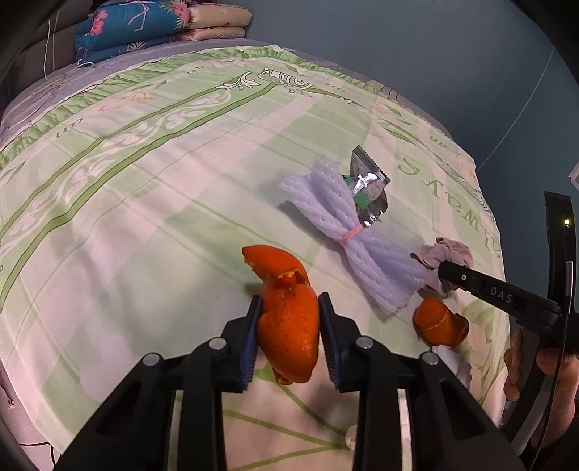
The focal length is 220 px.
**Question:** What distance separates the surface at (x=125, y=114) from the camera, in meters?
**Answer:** 0.242 m

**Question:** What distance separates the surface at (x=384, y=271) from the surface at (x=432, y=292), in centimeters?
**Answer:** 9.1 cm

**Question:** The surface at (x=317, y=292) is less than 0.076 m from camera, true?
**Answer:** no

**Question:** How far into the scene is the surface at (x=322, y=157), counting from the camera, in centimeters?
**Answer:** 28.4 cm

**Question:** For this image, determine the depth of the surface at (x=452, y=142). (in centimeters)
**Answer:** 55.3 cm

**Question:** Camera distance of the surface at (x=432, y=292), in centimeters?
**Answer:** 20.6 cm

